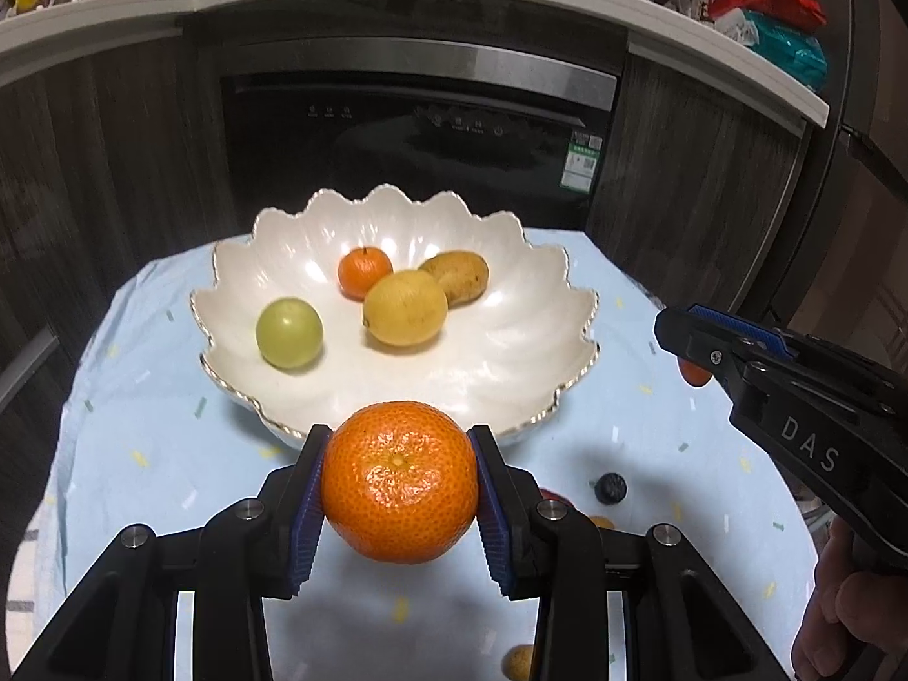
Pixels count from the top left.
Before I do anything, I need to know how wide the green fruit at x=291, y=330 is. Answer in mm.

around 46 mm

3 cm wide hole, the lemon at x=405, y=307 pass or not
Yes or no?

no

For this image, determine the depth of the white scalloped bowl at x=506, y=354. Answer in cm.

around 29.9 cm

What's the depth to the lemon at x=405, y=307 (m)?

around 0.268 m

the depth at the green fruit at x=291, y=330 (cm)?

around 25.3 cm

